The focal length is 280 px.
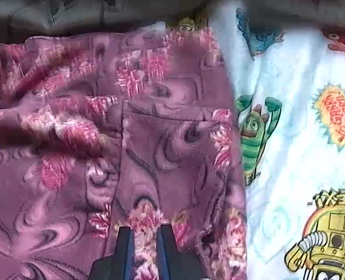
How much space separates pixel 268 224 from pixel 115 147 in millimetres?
86

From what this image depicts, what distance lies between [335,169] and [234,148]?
0.05m

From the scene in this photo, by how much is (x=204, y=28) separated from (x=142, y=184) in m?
0.14

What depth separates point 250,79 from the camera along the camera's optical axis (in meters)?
0.17

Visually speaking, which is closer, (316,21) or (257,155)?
(257,155)

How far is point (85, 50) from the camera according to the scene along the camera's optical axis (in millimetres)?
209

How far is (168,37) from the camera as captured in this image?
0.20 m

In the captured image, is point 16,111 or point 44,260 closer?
point 44,260

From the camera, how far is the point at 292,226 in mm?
112

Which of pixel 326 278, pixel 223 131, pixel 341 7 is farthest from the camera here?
pixel 341 7

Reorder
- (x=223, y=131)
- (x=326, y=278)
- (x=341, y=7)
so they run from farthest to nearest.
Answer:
(x=341, y=7), (x=223, y=131), (x=326, y=278)

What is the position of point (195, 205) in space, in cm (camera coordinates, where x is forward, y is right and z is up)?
(11.7, 1.0, -2.8)

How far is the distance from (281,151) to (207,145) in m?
0.04

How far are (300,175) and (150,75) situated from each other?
0.11 m

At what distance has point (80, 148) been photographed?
147 mm

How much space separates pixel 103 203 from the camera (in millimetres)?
127

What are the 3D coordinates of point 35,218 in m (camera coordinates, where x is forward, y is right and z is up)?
(0.131, -0.073, -0.041)

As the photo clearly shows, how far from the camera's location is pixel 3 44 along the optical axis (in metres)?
0.21

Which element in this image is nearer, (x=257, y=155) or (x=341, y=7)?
(x=257, y=155)

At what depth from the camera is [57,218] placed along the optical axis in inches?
5.08

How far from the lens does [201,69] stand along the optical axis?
0.17 metres

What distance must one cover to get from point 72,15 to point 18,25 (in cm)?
5.5

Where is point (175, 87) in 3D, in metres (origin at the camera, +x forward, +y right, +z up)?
(0.168, 0.002, 0.032)
